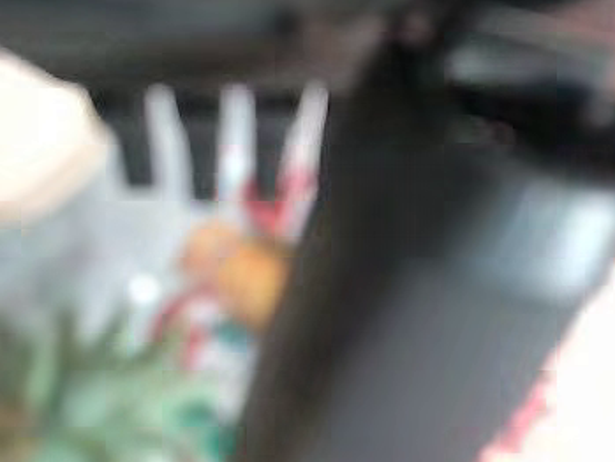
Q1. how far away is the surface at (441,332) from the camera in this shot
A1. about 5.6 cm

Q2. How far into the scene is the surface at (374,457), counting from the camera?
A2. about 6.6 cm

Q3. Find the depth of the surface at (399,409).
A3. about 6.2 cm

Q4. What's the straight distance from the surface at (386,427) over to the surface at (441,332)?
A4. about 1.6 cm

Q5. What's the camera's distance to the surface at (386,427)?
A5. about 6.3 cm

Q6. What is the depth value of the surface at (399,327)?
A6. about 5.6 cm

